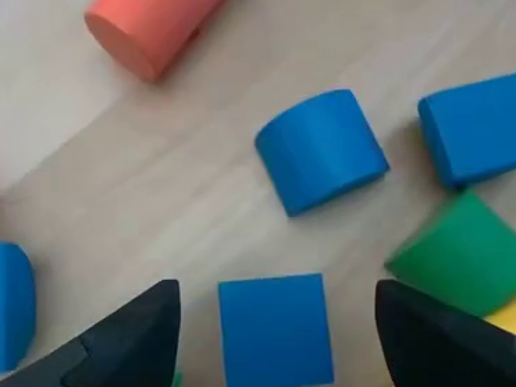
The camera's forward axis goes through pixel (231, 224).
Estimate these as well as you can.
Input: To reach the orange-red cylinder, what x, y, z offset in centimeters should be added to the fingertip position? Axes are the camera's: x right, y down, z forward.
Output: (-3.3, -8.4, 3.3)
